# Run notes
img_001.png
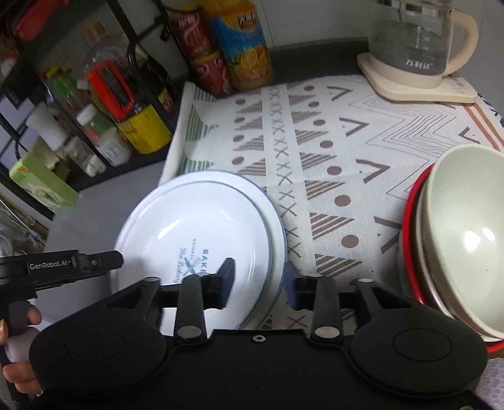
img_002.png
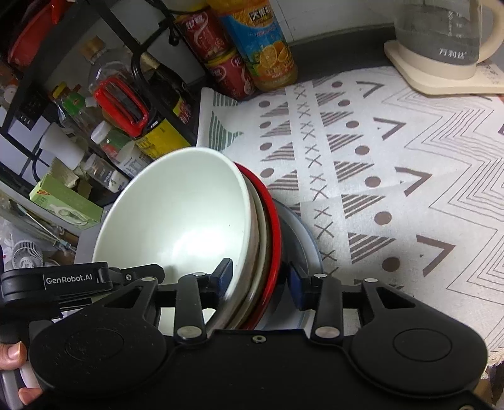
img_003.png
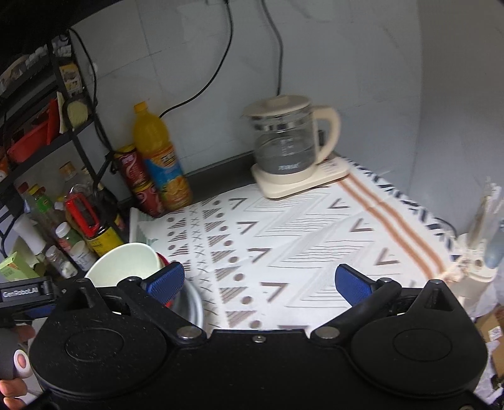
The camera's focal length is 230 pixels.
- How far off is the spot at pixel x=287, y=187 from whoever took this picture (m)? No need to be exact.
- Approx. 0.52 meters.
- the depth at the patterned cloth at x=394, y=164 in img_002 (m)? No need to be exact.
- Approx. 0.23 meters.
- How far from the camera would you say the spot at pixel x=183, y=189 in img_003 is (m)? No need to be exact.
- Approx. 0.56 meters.
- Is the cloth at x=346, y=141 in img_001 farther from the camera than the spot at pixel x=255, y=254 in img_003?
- No.
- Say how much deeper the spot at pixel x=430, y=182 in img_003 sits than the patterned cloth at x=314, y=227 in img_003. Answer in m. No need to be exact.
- Approx. 0.43 meters.
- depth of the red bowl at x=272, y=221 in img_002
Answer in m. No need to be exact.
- Approx. 0.13 meters.
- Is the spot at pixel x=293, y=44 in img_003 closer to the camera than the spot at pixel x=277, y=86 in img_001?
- No.
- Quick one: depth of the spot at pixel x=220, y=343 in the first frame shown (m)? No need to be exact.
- Approx. 0.06 meters.
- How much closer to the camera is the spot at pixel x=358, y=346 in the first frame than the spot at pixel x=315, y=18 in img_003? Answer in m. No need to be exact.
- 0.42 meters.
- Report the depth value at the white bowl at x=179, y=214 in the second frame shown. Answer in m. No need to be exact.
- Approx. 0.19 meters.
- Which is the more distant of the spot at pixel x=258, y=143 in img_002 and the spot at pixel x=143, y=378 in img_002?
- The spot at pixel x=258, y=143 in img_002.
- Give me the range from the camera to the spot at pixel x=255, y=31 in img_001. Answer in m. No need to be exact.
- Approx. 0.30 meters.
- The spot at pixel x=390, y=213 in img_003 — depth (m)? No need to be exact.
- Approx. 0.43 meters.
